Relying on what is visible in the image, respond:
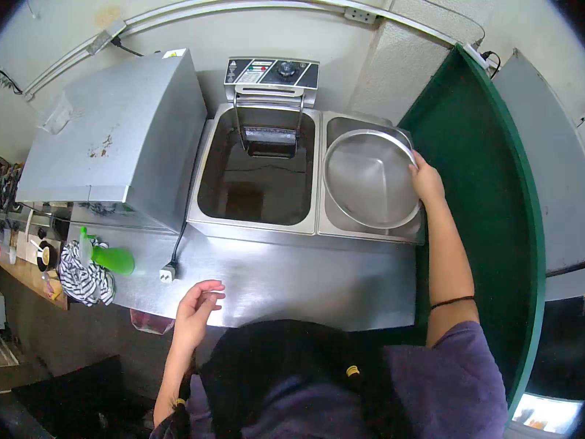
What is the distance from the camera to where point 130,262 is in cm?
52.4

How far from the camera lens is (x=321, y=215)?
452mm

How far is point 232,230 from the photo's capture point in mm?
567

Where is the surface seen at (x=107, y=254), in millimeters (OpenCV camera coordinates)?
(-581, 106, 522)

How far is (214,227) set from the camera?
0.558m

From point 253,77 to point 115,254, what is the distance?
0.635m

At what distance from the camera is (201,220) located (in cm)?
43.4

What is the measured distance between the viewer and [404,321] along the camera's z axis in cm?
56.4

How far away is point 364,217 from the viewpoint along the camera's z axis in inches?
23.21

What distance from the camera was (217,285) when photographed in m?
0.369

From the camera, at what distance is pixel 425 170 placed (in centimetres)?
43.5

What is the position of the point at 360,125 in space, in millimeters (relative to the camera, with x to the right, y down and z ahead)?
(181, -250, 539)

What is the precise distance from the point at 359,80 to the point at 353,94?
8.9 cm

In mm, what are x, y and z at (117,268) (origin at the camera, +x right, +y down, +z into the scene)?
(-526, 143, 514)
